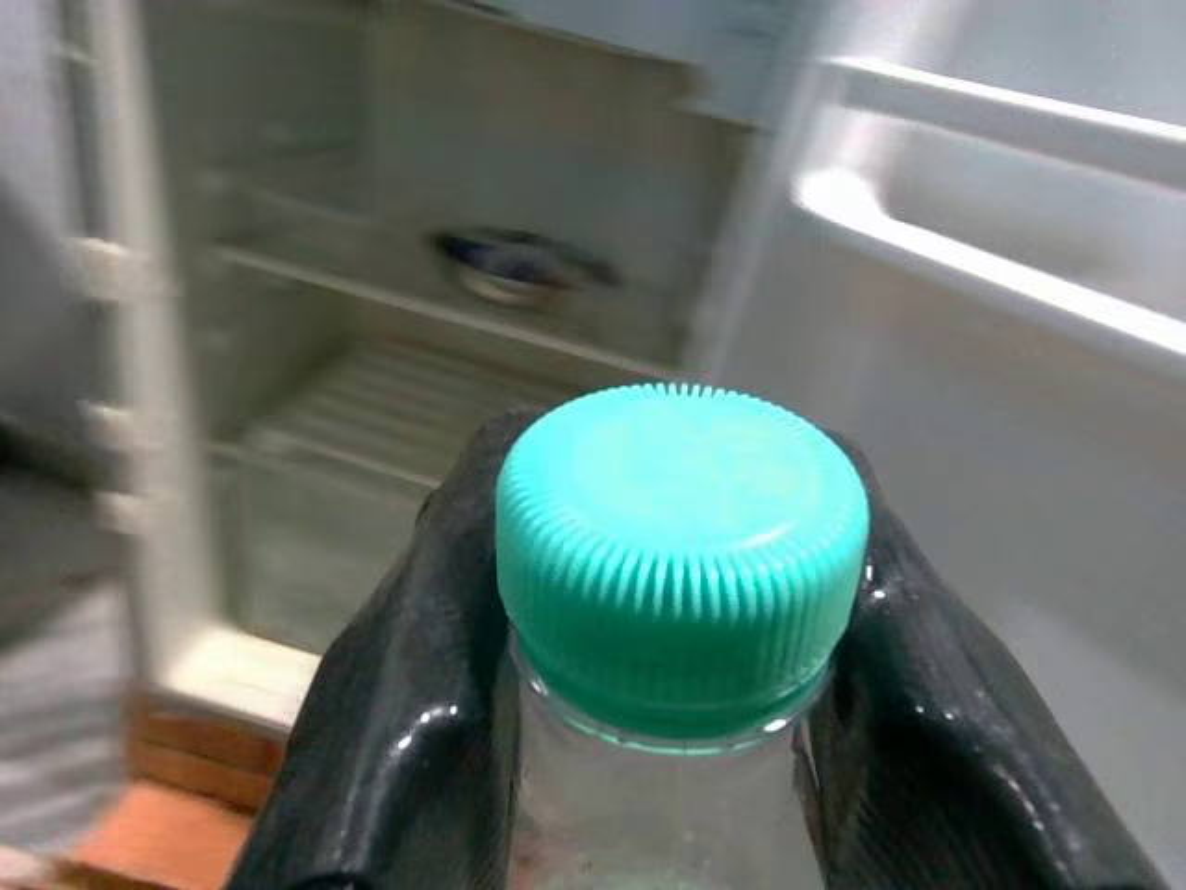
Input: What's the grasp width for the ribbed teal cap (centimetres)? No need to be exact. Don't use digits.
Output: Three centimetres.
